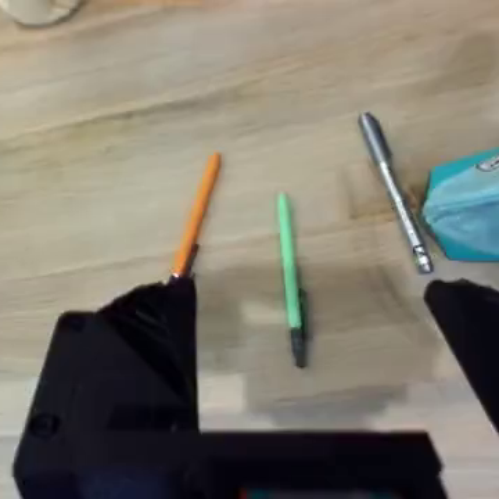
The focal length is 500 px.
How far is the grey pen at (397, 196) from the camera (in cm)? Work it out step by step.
True span ≈ 14.0 cm
Edge pixels: (364, 112), (428, 272)
Span in pixels = sqrt((428 - 364)^2 + (272 - 112)^2) = 172 px
Depth = focal length * true span / span in pixels = 500 * 14.0 / 172 = 40.7 cm
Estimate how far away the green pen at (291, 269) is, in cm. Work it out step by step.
True span ≈ 14.6 cm
Edge pixels: (284, 193), (301, 368)
Span in pixels = sqrt((301 - 284)^2 + (368 - 193)^2) = 176 px
Depth = focal length * true span / span in pixels = 500 * 14.6 / 176 = 41.5 cm
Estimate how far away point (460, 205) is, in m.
0.35
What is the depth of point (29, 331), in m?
0.46
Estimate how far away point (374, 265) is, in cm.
41.5
